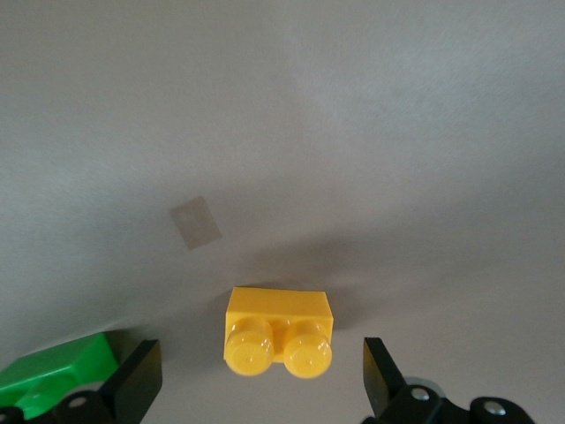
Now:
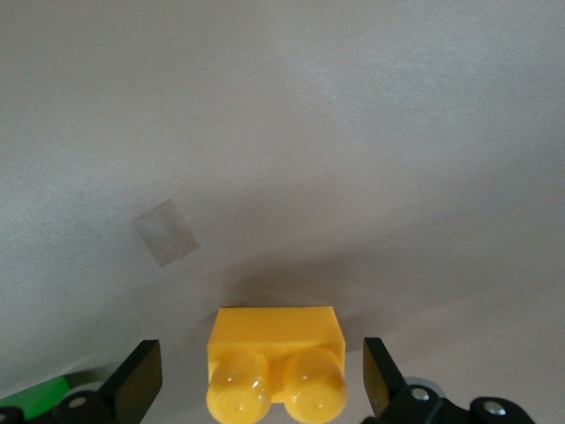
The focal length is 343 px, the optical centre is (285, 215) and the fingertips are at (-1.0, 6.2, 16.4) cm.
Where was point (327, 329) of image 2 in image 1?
[319, 308]
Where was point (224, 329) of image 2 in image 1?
[238, 302]
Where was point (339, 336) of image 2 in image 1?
[329, 314]
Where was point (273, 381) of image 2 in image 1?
[275, 344]
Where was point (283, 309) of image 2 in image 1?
[286, 291]
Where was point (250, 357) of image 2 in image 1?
[258, 324]
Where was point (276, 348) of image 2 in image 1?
[279, 319]
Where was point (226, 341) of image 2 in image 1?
[240, 311]
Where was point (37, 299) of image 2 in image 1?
[87, 269]
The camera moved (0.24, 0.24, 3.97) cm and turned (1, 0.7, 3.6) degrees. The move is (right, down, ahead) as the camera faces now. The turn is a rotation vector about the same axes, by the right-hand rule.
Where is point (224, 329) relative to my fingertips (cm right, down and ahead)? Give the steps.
Match in image 1: (238, 302)
Lens distortion: small
Without the rotation = (238, 302) rotated by (-1, -0.7, -3.6) degrees = (239, 311)
Parallax in y = 311 - 329 = -18 px
Pixels from centre = 311 - 215 = 96 px
Depth = (focal length × move down - pixels from centre × move ahead) / parallax = (343 × 0.24 - 96 × 3.97) / (-18) = (82.32 - 381.12) / (-18) = -298.8 / (-18) = 16.6 cm
Right of the camera = (x - centre x) × depth / focal length = (224 - 285) × 16.6 / 343 = -3.0 cm
Down from the camera = (y - centre y) × depth / focal length = (329 - 215) × 16.6 / 343 = 5.5 cm
From the fingertips = (right, down, depth) - fingertips = (-3.0, 5.5, 16.6) - (-1.0, 6.2, 16.4) = (-2.0, -0.7, 0.2) cm
Would closing now pinch that exact spot? yes
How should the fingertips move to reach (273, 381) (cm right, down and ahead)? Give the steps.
Match in image 1: (275, 344)
Lens distortion: small
Without the rotation = (275, 344) rotated by (-1, -0.7, -3.6) degrees = (279, 351)
Parallax in y = 351 - 381 = -30 px
Pixels from centre = 351 - 215 = 136 px
Depth = (focal length × move down - pixels from centre × move ahead) / parallax = (343 × 0.24 - 136 × 3.97) / (-30) = (82.32 - 539.92) / (-30) = -457.6 / (-30) = 15.3 cm
Right of the camera = (x - centre x) × depth / focal length = (273 - 285) × 15.3 / 343 = -0.5 cm
Down from the camera = (y - centre y) × depth / focal length = (381 - 215) × 15.3 / 343 = 7.4 cm
From the fingertips = (right, down, depth) - fingertips = (-0.5, 7.4, 15.3) - (-1.0, 6.2, 16.4) = (0.5, 1.2, -1.1) cm
Would closing now pinch that exact spot? maybe
